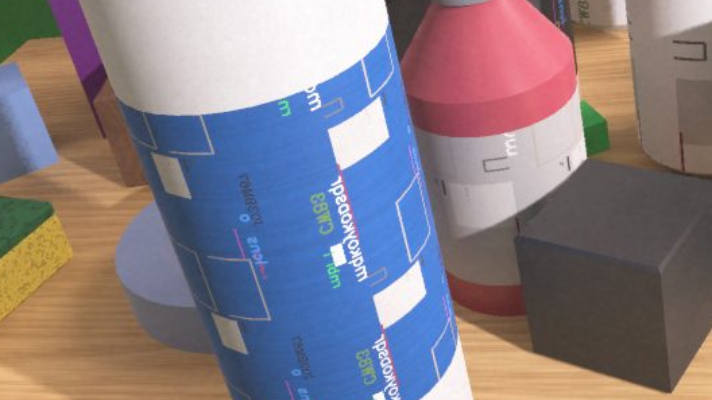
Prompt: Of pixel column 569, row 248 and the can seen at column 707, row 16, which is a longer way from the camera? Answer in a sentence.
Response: Between pixel column 569, row 248 and the can seen at column 707, row 16, the greater distance from the camera belongs to the can seen at column 707, row 16.

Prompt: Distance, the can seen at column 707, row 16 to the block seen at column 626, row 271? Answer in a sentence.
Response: Measured point to point, the can seen at column 707, row 16 and the block seen at column 626, row 271 are 130 mm apart.

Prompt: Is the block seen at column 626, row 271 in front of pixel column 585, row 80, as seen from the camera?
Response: yes

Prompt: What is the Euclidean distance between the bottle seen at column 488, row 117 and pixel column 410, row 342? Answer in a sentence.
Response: The distance of the bottle seen at column 488, row 117 from pixel column 410, row 342 is about 89 mm.

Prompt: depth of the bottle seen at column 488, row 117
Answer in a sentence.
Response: The depth of the bottle seen at column 488, row 117 is 356 mm.

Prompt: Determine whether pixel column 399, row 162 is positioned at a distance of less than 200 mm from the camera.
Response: no

